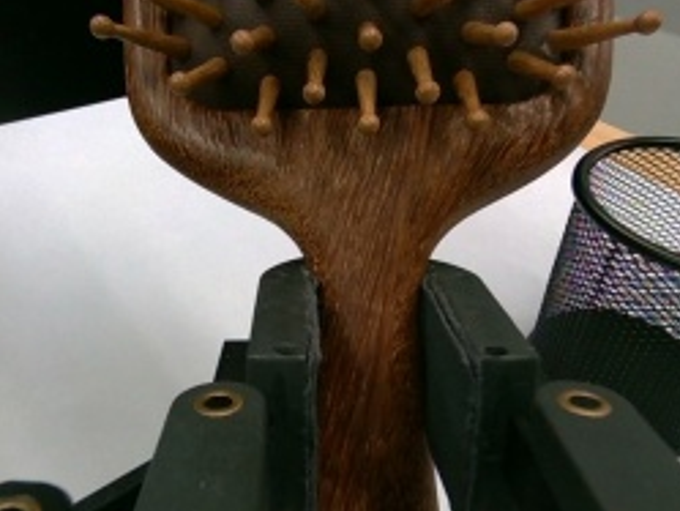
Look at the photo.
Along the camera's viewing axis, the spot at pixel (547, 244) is 354 mm out.
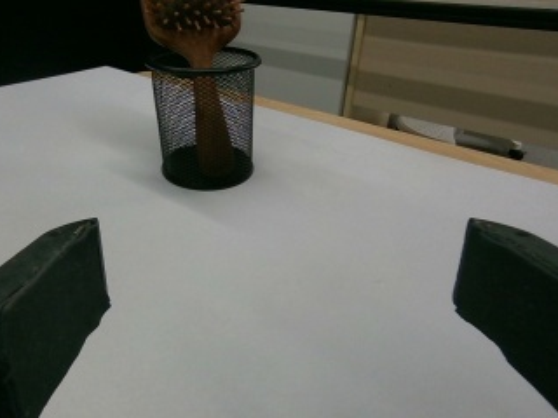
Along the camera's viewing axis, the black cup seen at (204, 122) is 284 mm out.
